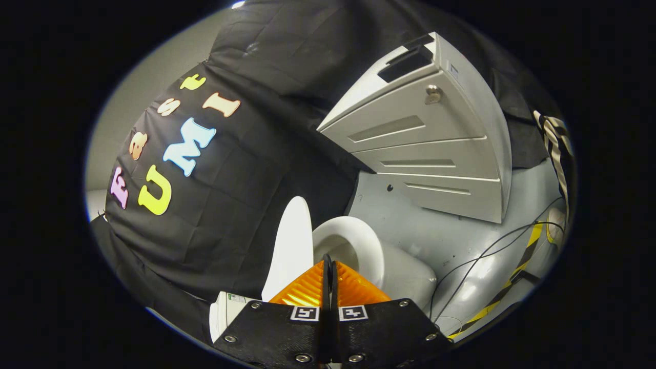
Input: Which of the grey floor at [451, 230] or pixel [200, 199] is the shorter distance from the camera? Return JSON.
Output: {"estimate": "grey floor at [451, 230]"}
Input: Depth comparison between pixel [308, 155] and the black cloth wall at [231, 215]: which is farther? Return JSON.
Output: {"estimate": "pixel [308, 155]"}
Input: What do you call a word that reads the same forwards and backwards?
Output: It is called a palindrome.
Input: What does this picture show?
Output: A fisheye view shows a gripper with orange fingers in front of a white toilet with its lid raised, beside a pale drawer-like cabinet and a black cloth with colourful letters spelling Fast UMI.
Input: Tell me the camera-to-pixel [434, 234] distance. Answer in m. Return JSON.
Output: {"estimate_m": 0.583}
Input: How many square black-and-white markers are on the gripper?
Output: Two
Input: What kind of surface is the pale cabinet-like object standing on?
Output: A smooth grey floor
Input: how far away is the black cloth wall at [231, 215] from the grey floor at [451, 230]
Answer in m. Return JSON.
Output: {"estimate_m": 1.123}
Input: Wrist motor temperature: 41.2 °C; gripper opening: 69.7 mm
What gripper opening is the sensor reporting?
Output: The gripper opening is reported as 69.7 mm.
